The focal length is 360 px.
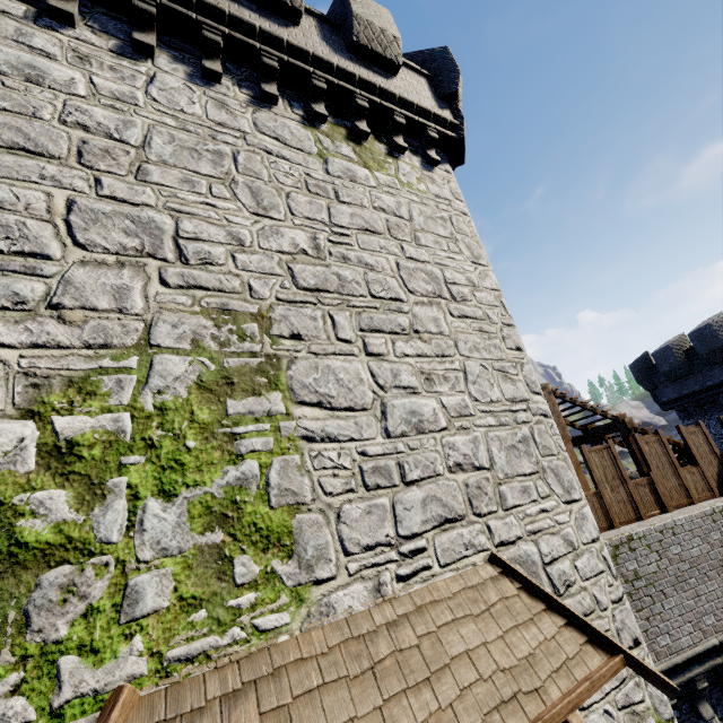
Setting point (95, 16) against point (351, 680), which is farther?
point (95, 16)

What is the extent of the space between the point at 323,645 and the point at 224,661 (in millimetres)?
891

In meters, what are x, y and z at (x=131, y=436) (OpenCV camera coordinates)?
(-2.22, 0.73, 3.50)

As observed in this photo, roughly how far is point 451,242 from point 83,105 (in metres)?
6.41

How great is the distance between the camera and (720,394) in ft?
60.4

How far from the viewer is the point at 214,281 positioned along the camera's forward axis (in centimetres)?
463

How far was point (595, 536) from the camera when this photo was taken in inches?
238

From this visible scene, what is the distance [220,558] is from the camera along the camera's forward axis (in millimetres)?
3430

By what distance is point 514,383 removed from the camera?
6742mm

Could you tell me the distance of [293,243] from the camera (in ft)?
18.2

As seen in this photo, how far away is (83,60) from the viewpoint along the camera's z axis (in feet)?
16.8

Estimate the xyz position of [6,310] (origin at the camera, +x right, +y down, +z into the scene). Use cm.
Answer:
(-338, -49, 344)

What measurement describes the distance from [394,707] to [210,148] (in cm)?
727

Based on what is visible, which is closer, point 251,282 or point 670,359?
point 251,282

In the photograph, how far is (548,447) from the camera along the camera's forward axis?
6.43 m

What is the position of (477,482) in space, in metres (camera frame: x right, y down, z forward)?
(1.70, 1.78, 5.31)

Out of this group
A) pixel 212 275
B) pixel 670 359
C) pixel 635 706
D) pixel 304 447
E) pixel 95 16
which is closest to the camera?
pixel 304 447

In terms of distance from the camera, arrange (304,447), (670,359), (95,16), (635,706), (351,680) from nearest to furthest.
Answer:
(351,680), (304,447), (635,706), (95,16), (670,359)

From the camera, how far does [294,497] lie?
399 centimetres

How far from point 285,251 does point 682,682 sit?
12.0 metres

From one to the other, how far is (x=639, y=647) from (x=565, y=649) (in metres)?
2.57

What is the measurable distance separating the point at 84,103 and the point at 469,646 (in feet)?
26.7

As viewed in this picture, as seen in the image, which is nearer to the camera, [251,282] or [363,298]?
[251,282]
